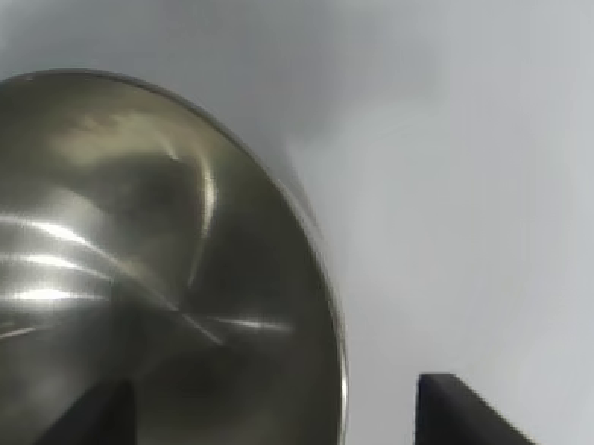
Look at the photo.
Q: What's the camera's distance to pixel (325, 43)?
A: 0.342 meters
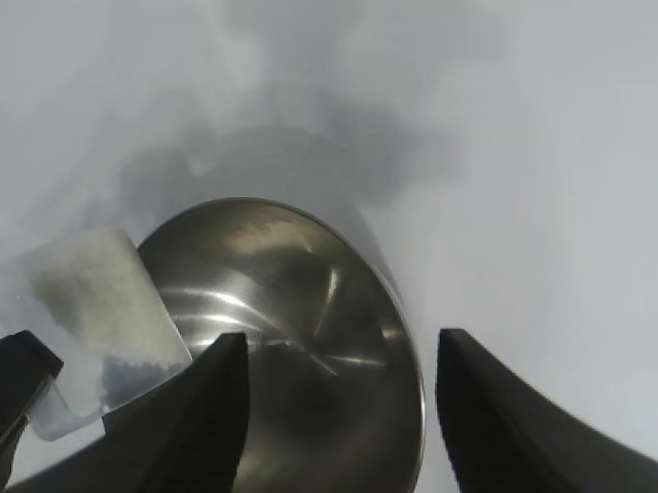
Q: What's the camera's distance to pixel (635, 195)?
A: 0.303 meters
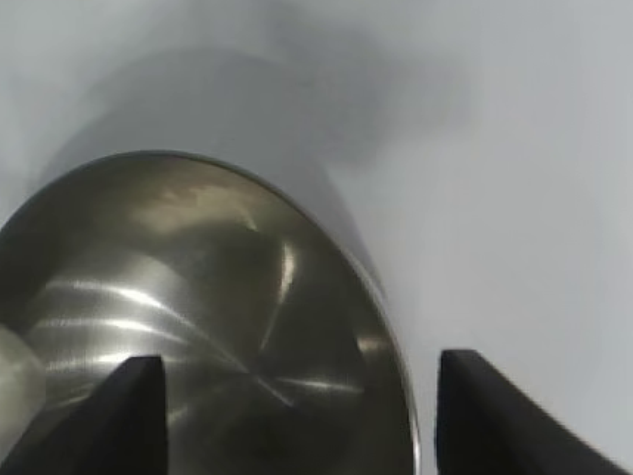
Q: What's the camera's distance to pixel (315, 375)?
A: 0.346 meters
